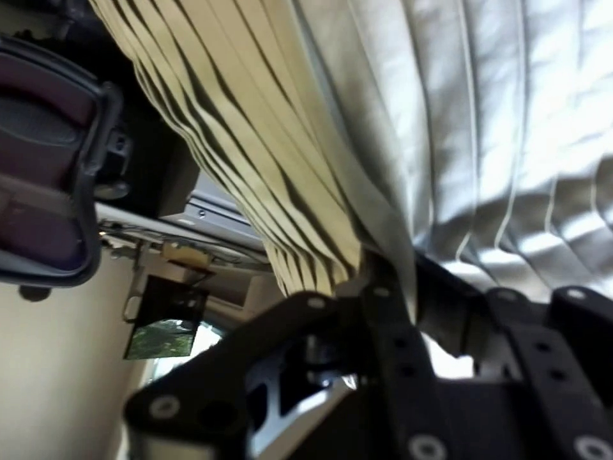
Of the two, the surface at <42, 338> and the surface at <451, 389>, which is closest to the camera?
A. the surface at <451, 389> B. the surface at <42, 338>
A. the surface at <451, 389>
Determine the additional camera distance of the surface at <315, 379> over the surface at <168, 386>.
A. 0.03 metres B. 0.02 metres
A. 0.03 metres
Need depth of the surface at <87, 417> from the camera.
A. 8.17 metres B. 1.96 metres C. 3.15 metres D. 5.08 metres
C. 3.15 metres
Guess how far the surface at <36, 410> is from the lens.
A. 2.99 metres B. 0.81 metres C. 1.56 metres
A. 2.99 metres
